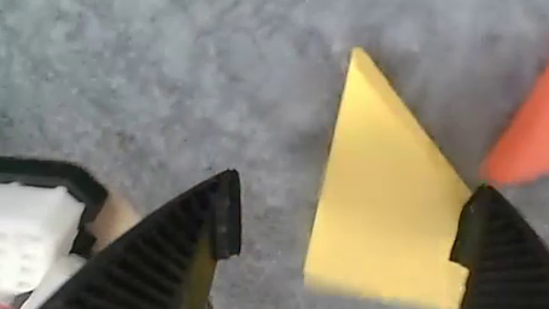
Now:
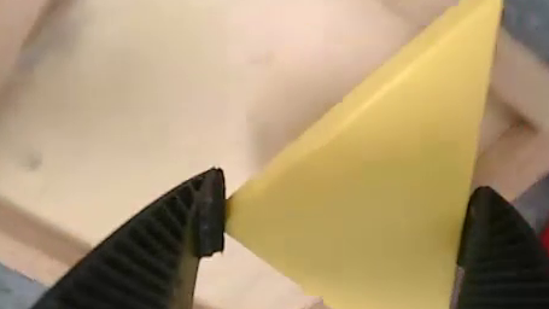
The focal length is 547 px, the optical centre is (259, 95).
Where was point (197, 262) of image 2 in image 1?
on the gripper
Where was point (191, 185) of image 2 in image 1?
on the gripper
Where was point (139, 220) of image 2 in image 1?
on the gripper
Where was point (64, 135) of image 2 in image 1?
out of view
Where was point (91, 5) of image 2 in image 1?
out of view
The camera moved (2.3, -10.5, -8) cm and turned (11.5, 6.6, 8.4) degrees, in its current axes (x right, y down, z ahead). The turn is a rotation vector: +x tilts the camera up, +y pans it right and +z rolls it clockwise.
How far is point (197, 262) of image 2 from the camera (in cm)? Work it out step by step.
In image 1: it moves with the camera, so can't triangulate
Depth by eye ≈ 10.9 cm
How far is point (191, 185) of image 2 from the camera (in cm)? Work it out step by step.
In image 1: it moves with the camera, so can't triangulate
Depth by eye ≈ 11.9 cm
